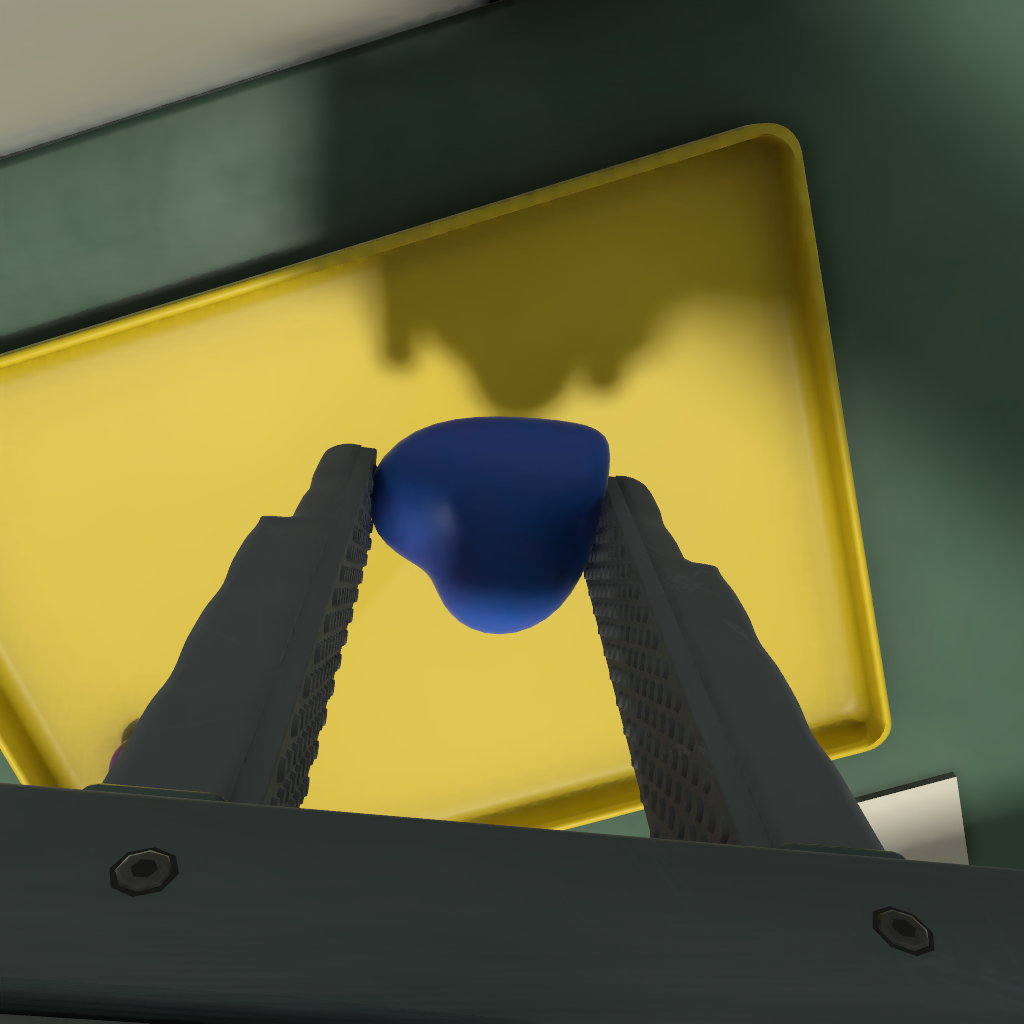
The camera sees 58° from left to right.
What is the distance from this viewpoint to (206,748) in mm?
98

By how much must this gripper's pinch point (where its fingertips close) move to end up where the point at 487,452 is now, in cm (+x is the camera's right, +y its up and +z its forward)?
(0.2, 1.2, -2.3)

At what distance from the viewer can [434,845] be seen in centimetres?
7.4

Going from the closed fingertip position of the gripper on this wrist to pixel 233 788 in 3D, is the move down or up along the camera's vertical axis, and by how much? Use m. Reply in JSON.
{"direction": "down", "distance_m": 0.028}

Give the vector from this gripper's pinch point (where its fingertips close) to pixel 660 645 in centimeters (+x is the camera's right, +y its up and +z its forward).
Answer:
(2.9, -2.0, -7.0)

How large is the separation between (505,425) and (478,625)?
4.5cm

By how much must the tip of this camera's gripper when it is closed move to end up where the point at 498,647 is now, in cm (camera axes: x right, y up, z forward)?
(0.2, -4.7, 10.9)

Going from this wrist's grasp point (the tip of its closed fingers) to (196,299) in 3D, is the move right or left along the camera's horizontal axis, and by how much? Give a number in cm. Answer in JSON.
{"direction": "left", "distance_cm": 8.1}

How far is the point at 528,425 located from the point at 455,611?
4.4cm

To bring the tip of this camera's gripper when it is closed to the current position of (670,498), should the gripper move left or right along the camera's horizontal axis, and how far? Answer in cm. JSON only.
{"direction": "right", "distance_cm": 5.8}

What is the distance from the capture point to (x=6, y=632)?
12.10 inches

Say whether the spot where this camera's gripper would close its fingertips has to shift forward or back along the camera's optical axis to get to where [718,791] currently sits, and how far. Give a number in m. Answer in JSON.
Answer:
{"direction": "back", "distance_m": 0.103}

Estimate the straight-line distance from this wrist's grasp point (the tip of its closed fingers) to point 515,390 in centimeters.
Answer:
8.5

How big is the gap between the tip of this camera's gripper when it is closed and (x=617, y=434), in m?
0.095

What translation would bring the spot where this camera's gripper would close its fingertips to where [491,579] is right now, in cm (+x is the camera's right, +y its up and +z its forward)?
(0.2, -1.4, -1.5)

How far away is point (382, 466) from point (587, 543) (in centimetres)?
4.6

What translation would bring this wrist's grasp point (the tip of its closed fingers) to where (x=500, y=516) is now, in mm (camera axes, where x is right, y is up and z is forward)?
(4, -1, -21)

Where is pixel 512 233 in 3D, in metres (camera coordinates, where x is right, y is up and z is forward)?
(0.000, 0.081, 0.267)

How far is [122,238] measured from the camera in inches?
10.51

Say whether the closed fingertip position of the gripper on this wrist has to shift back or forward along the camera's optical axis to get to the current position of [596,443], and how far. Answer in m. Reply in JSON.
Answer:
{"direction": "back", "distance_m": 0.019}
